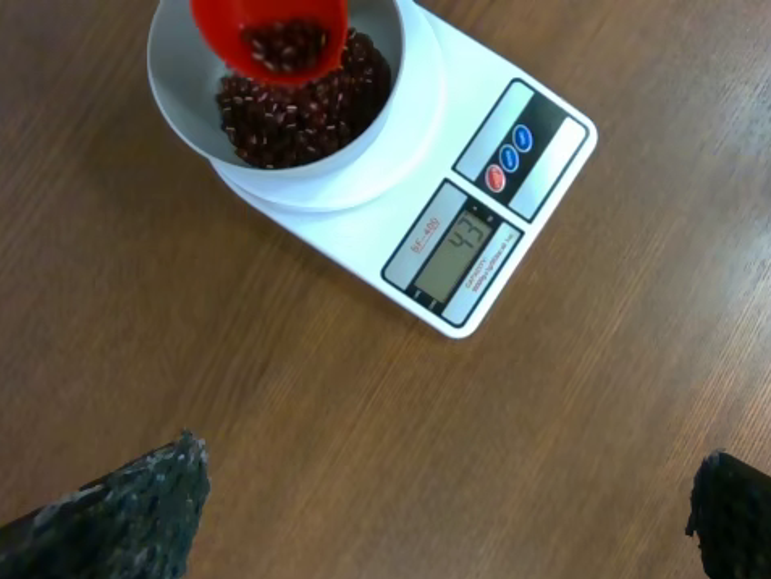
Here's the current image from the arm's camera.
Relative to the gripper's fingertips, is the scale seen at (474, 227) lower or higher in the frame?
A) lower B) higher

B)

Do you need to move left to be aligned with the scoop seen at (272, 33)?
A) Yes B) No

A)

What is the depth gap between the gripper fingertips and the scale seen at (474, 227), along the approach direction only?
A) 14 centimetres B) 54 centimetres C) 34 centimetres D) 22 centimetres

D)

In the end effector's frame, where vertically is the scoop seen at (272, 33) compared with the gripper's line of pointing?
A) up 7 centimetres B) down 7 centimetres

A)

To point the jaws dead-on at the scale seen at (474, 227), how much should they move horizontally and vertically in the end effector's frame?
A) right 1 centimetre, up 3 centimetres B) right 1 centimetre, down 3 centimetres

B)

